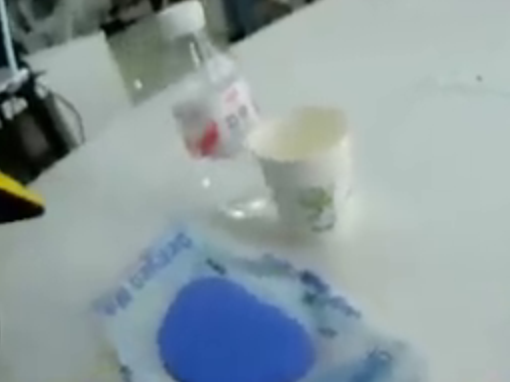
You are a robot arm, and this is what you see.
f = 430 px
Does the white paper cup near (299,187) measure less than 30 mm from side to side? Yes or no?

no

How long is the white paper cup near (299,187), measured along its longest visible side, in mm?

about 87 mm

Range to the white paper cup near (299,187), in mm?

about 270 mm

